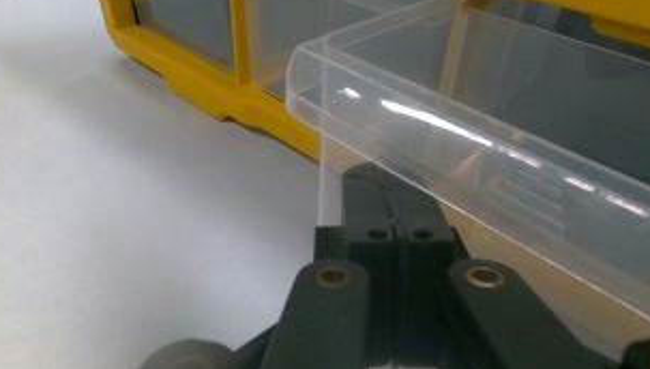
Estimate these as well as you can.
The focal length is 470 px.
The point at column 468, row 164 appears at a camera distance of 7 cm.
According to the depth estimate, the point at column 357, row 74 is 8 cm from the camera.
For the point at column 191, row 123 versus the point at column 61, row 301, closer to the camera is the point at column 61, row 301.
